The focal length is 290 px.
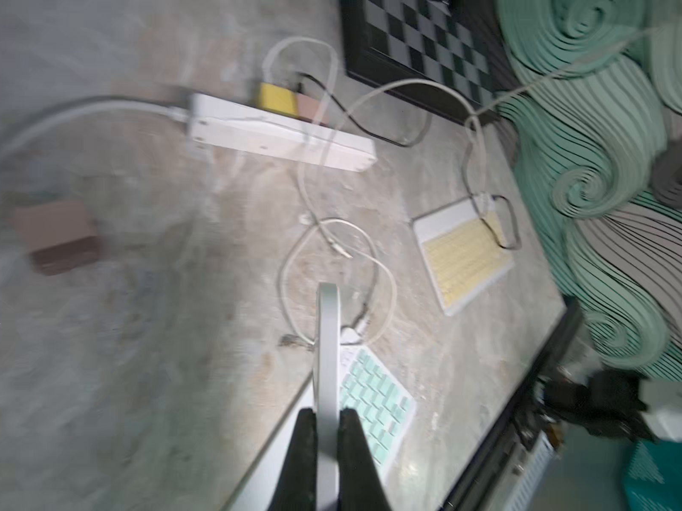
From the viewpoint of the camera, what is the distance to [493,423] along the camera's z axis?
47.6 cm

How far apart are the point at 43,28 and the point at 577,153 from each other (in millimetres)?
868

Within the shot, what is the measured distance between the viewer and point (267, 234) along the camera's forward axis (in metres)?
0.321

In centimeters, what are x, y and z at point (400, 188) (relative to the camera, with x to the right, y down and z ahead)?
(9.1, -9.9, 45.9)

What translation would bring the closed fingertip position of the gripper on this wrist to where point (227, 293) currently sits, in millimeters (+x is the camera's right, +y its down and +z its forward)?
(-110, -15, 191)

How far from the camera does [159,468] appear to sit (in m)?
0.228

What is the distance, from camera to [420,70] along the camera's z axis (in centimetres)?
48.3

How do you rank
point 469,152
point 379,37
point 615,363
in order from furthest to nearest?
point 615,363, point 469,152, point 379,37

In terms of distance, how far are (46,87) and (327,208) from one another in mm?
284

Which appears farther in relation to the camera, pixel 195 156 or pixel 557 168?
pixel 557 168

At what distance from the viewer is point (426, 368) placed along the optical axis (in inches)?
16.41

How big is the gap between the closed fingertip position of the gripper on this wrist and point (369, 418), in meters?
0.285

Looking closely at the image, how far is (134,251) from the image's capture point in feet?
0.810

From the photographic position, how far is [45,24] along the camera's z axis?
0.242 meters

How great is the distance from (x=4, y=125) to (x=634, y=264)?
3.262ft

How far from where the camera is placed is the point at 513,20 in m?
0.645

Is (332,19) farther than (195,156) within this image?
Yes

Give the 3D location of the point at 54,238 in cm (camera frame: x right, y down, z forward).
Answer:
(-21.8, -1.2, 20.4)

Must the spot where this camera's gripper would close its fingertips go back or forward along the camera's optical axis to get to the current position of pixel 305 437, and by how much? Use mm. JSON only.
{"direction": "back", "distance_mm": 17}

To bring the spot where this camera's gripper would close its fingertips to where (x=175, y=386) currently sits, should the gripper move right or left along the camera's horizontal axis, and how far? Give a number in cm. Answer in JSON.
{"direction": "left", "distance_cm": 14.3}

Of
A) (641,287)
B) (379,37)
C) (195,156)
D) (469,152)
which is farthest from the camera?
(641,287)

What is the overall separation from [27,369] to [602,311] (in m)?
0.997

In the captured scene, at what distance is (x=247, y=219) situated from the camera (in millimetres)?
310

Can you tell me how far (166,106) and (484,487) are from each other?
62.4cm

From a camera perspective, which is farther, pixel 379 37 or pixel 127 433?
pixel 379 37

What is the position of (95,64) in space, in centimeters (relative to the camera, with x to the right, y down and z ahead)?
(-23.0, -16.7, 25.7)

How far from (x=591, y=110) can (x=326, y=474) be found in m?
0.804
